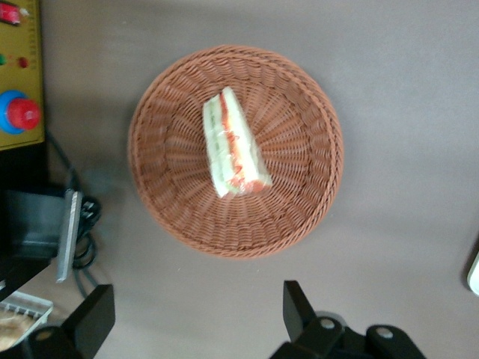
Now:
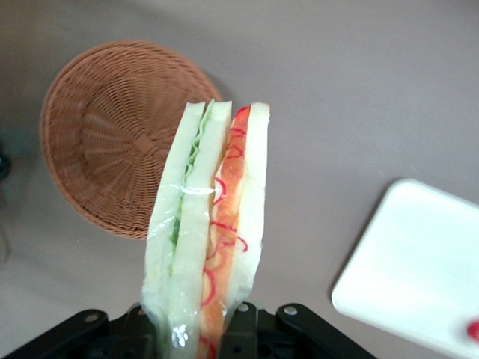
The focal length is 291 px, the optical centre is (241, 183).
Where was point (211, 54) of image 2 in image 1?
[291, 42]
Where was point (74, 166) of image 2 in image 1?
[166, 195]
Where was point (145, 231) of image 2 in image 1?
[256, 249]
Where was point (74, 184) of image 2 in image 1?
[171, 213]
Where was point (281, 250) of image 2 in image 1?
[400, 240]
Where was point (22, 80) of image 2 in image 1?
[97, 118]
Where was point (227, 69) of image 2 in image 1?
[312, 54]
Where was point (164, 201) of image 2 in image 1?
moved
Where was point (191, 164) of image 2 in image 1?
moved
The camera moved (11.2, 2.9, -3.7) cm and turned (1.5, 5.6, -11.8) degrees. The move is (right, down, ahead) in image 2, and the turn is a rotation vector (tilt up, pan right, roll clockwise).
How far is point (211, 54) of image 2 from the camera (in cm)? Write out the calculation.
Match in image 1: (291, 42)
Lens distortion: small
Corrected for the turn = (291, 42) rotated by (-1.5, -5.6, 11.8) degrees = (288, 63)
Disparity in x = 288 - 211 = 77 px
Pixels from centre = 288 - 241 = 47 px
Depth = (focal length * move right - pixels from centre * move ahead) / disparity = (291 * 11.2 - 47 * (-3.7)) / 77 = (3259.2 - (-173.9)) / 77 = 3433.1 / 77 = 44.6 cm
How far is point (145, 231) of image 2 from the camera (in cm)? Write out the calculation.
Match in image 1: (256, 249)
Lens distortion: small
Corrected for the turn = (256, 249) rotated by (-1.5, -5.6, 11.8) degrees = (213, 256)
Disparity in x = 213 - 145 = 68 px
Pixels from centre = 213 - 241 = -28 px
Depth = (focal length * move right - pixels from centre * move ahead) / disparity = (291 * 11.2 - (-28) * (-3.7)) / 68 = (3259.2 - 103.6) / 68 = 3155.6 / 68 = 46.4 cm
